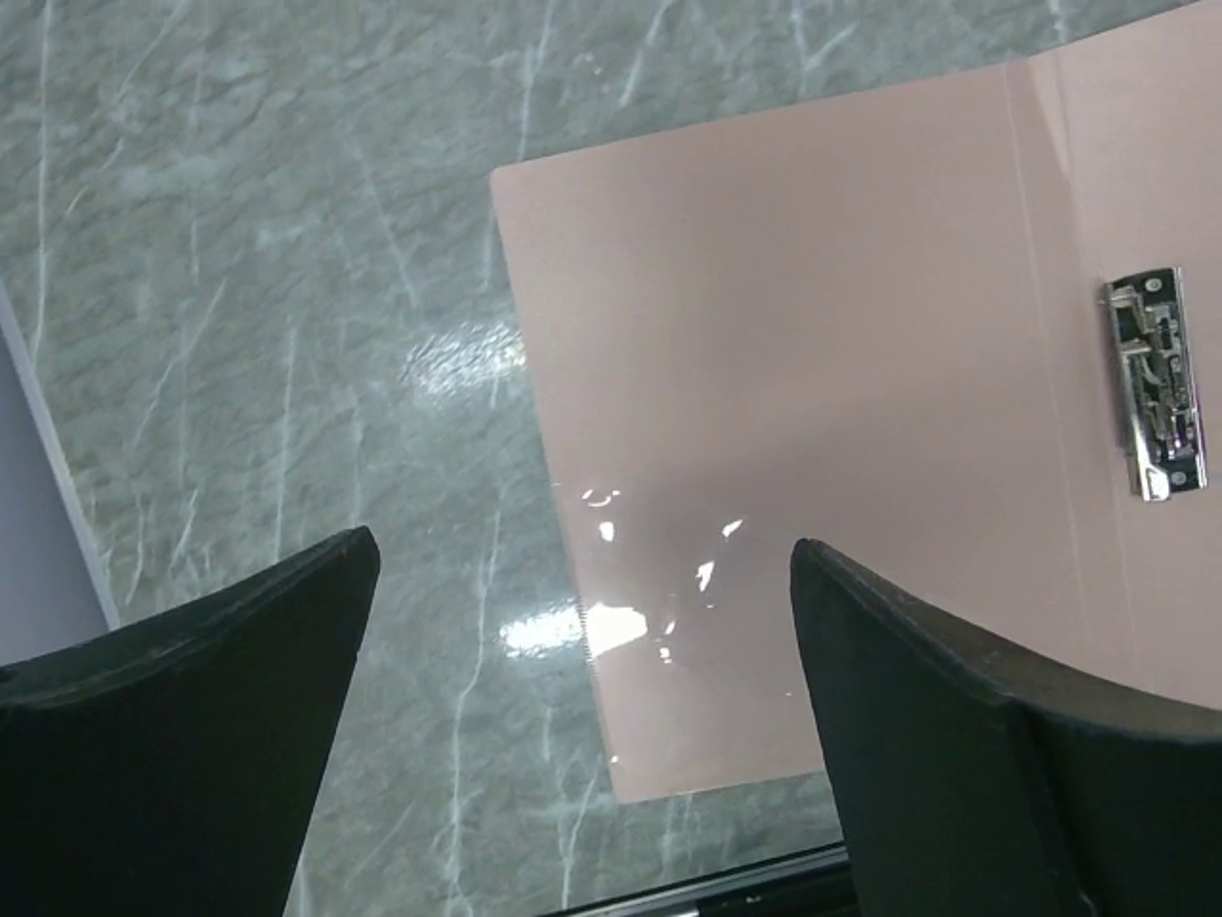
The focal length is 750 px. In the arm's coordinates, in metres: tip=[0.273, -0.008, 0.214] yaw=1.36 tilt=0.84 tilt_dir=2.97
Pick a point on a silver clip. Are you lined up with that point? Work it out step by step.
Silver clip: at (1165, 430)
Where the gripper would land if it went straight down: (615, 484)
Error right in the picture ≈ 0.247 m
Error up in the picture ≈ 0.028 m
Picture right, in the arm's axes = (cos(yaw), sin(yaw)) = (cos(1.36), sin(1.36)) = (0.209, 0.978)
Picture up, in the arm's axes = (-sin(yaw), cos(yaw)) = (-0.978, 0.209)
Move = error right × picture right + error up × picture up = 0.247 × (0.209, 0.978) + 0.028 × (-0.978, 0.209) = (0.024, 0.247) m
Goal = tip + move = (0.273, -0.008) + (0.024, 0.247) = (0.297, 0.239) m
Distance to move = √(0.024² + 0.247²) = 0.248 m
Lined up (within 0.02 m)? 0.248 ≥ 0.02, so no
